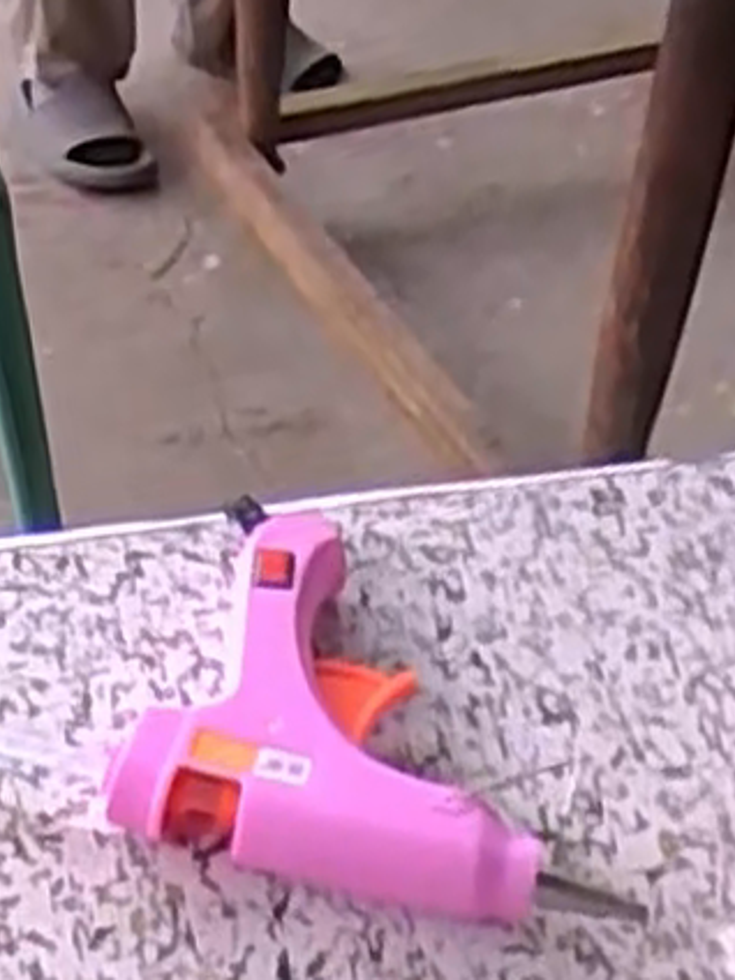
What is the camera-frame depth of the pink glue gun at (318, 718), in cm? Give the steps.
Edge pixels: (109, 761), (646, 912)
Physical size across the view ≈ 14.0 cm
Size in pixels = √((646 − 109)² + (912 − 761)²) = 558 px
Focal length ≈ 1640 px
Depth = focal length × physical size / size in pixels = 1640 × 14.0 / 558 = 41.1 cm
